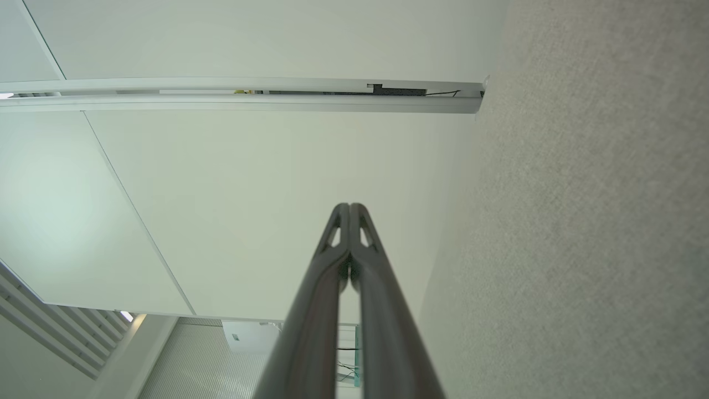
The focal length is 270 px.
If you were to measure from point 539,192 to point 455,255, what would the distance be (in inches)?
8.45

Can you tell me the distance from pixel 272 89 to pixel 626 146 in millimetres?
654

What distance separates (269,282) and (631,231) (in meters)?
1.11

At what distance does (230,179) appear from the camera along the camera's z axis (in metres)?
0.80

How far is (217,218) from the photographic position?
0.89m

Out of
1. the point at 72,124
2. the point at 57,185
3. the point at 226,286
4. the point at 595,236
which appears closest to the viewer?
the point at 595,236

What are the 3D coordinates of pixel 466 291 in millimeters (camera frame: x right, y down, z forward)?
(145, 122, 340)

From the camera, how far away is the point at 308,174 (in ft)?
2.53

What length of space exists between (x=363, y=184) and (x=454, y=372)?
19.98 inches

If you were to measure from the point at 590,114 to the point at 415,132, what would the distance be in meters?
0.53

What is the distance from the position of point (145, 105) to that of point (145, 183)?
0.27 meters

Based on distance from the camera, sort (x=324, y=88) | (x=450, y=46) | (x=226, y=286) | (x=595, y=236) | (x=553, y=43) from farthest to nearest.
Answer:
(x=226, y=286) → (x=324, y=88) → (x=450, y=46) → (x=553, y=43) → (x=595, y=236)

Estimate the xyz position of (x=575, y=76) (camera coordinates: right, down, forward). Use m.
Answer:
(0.145, -0.077, 0.170)

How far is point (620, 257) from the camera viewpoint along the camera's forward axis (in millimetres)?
136

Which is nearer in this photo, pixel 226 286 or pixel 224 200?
pixel 224 200

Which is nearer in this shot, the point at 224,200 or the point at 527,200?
the point at 527,200

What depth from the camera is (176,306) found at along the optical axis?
121.0 centimetres

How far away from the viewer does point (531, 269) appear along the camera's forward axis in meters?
0.21

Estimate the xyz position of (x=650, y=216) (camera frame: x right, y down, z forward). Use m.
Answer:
(0.141, 0.010, 0.121)

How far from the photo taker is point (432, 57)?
57.9cm

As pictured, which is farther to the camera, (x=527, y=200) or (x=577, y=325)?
(x=527, y=200)

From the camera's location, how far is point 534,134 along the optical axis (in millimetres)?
214

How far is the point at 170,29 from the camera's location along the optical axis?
0.58m
